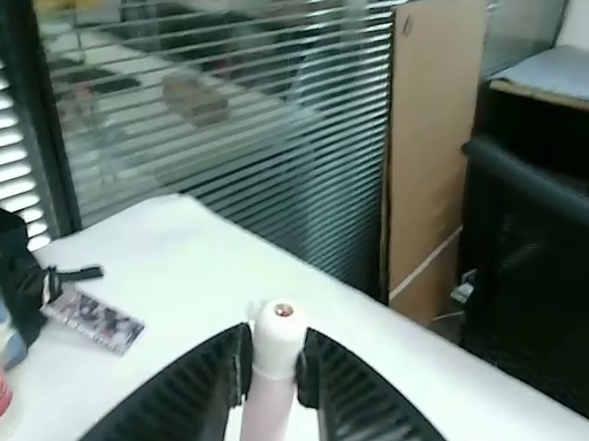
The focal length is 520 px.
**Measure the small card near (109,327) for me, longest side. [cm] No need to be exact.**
About 10 centimeters.

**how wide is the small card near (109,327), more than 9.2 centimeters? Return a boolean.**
False

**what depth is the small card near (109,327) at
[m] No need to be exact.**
About 0.57 meters.

